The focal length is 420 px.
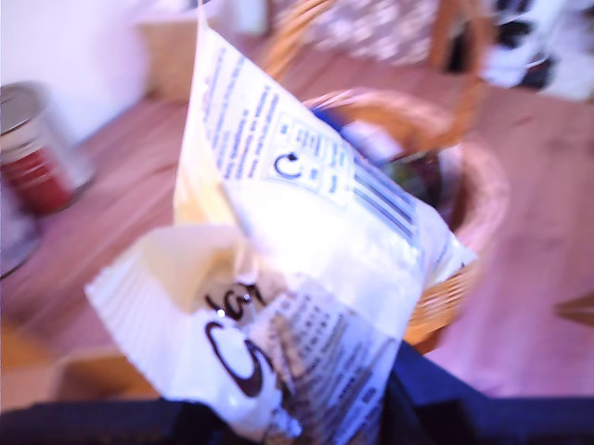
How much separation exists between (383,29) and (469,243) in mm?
469

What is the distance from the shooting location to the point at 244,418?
2.75 inches

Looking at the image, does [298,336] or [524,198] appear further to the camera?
[524,198]

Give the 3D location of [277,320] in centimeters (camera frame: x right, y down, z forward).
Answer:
(-0.5, 1.7, 7.6)

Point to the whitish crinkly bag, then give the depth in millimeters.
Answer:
(297, 277), 77 millimeters

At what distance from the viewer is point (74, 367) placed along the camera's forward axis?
32.0cm

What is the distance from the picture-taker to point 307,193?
0.08 metres

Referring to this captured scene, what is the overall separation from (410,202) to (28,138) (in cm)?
48.2

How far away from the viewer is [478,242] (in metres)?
0.28

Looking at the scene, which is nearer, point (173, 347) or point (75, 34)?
point (173, 347)

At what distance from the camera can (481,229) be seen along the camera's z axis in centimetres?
28.3

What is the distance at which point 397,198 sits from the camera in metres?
0.10

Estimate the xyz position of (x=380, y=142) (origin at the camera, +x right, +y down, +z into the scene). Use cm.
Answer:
(7.3, -8.0, 39.4)

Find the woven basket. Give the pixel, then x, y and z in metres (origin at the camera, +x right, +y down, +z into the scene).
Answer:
(464,185), at (0.125, -0.032, 0.327)

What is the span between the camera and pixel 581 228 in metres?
0.42

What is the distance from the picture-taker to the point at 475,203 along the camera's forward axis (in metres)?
0.30

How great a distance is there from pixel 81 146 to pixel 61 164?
0.383 ft

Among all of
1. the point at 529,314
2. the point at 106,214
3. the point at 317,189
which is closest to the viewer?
the point at 317,189

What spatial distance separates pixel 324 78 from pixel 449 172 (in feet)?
1.25
